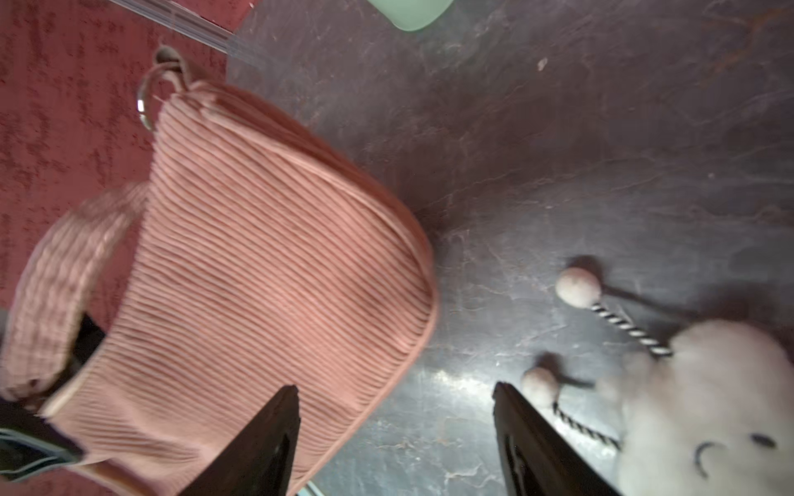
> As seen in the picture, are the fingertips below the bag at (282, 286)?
Yes.
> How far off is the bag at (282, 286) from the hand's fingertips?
Around 7.3 centimeters, I'd say.
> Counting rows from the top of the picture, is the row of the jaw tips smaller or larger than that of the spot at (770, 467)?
The row number is smaller for the jaw tips.
